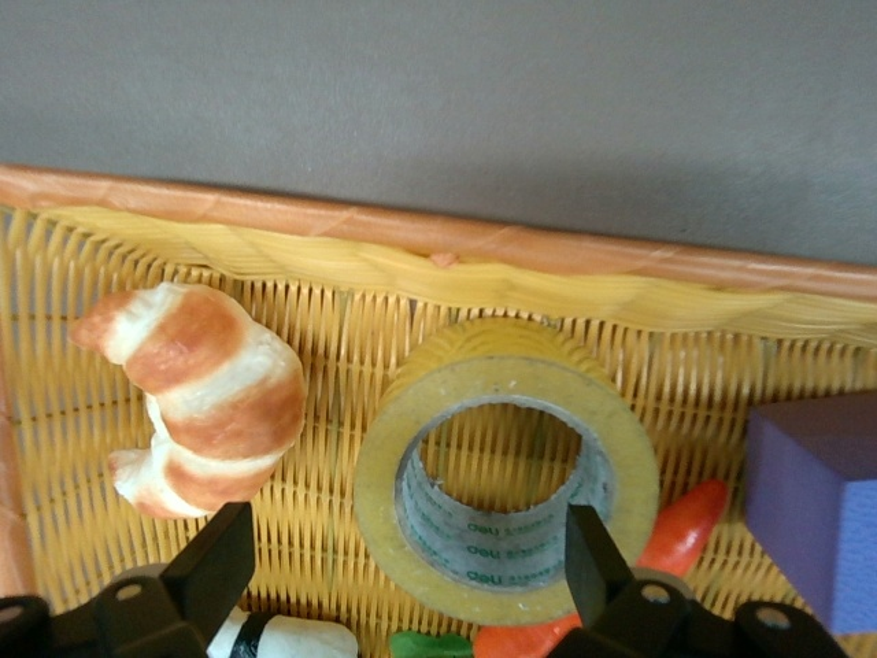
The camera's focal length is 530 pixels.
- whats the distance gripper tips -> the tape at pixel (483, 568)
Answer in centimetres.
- Around 6.6 centimetres.
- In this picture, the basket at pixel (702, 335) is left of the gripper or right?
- Right.
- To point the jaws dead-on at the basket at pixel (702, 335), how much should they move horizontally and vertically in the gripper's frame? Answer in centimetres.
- Right 11.7 centimetres and up 5.7 centimetres.
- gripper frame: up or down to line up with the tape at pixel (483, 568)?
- Down.
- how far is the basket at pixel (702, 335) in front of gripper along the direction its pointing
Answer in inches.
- Around 2.4 inches.
